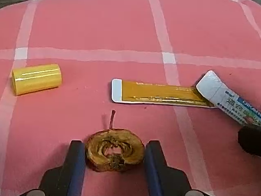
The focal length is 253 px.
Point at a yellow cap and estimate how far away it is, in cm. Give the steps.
Location: (37, 79)
Endpoints: (34, 65), (38, 91)
Apparent size = √((38 - 34)² + (91 - 65)²) = 26 px
True size ≈ 1.6 cm
Depth = focal length × true size / apparent size = 253 × 1.6 / 26 = 15.6 cm
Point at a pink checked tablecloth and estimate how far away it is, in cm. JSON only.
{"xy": [214, 29], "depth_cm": 20.7}
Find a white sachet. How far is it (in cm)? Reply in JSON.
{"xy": [232, 104], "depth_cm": 15.6}
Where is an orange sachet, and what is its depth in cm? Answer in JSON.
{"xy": [158, 92], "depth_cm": 15.7}
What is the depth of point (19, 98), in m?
0.142
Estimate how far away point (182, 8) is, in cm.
22.0
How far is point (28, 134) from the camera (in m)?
0.127
